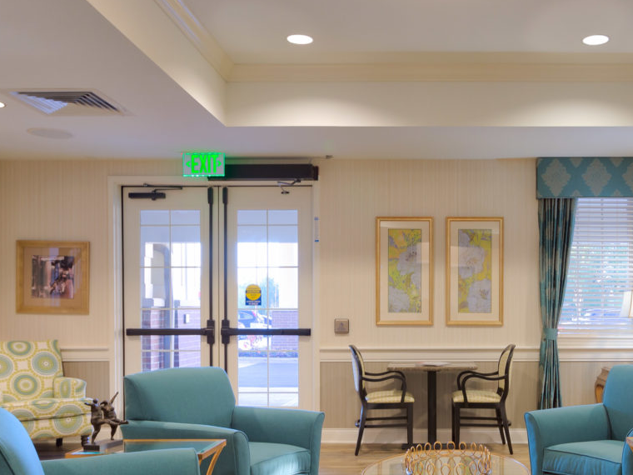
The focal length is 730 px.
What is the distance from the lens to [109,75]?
458 cm

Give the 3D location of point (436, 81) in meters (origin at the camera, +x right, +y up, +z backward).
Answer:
(0.90, 1.10, -5.39)

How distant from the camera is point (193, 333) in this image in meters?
7.02

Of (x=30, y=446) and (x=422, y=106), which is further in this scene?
(x=422, y=106)

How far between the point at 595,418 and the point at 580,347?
2.56 metres

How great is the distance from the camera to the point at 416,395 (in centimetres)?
652

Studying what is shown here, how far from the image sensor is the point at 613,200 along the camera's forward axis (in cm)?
645

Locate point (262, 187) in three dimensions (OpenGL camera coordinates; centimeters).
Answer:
(-43, 42, -696)

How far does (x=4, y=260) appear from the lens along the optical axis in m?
7.24

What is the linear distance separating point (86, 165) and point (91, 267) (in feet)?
3.04

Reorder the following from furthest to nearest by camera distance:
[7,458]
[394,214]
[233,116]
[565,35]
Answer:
[394,214] > [233,116] > [565,35] > [7,458]

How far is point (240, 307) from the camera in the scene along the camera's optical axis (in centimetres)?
694

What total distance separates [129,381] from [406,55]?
111 inches

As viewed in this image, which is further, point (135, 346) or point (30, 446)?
point (135, 346)

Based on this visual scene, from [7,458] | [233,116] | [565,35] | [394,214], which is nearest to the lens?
[7,458]

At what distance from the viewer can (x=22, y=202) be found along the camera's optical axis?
728cm

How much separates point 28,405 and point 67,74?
2.90m

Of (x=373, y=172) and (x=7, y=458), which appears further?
(x=373, y=172)

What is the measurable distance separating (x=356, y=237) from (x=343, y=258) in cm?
23

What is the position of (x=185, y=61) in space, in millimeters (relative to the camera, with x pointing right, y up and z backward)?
(-745, 1034, -4813)

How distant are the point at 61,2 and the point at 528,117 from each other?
316cm

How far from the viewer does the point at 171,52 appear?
4.57 meters

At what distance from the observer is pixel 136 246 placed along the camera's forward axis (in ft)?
23.5
